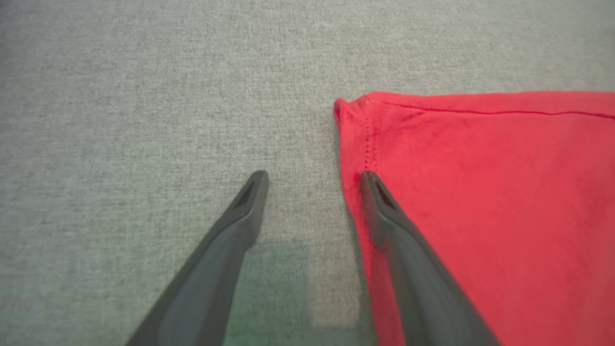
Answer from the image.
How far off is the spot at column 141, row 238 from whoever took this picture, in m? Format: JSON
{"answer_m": 0.089}
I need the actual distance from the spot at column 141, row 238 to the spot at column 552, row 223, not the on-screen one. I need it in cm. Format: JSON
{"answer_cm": 17.8}
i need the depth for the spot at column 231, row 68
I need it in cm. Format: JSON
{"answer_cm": 11.8}
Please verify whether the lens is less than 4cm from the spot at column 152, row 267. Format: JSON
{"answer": false}
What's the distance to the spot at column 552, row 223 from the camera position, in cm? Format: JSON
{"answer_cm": 10.2}
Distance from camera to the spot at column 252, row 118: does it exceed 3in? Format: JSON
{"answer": true}
